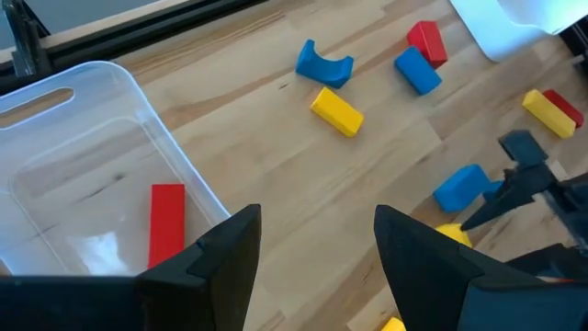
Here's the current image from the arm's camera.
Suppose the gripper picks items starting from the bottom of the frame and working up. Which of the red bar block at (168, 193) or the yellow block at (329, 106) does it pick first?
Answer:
The red bar block
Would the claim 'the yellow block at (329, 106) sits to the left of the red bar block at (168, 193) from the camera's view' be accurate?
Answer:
No
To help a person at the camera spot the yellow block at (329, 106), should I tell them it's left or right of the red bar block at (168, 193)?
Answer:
Right
